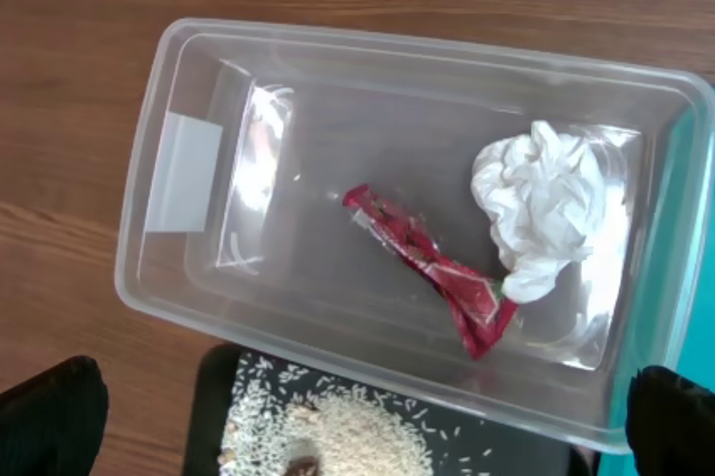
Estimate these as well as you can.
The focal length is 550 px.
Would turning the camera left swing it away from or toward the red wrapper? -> away from
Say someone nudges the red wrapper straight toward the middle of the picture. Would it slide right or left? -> left
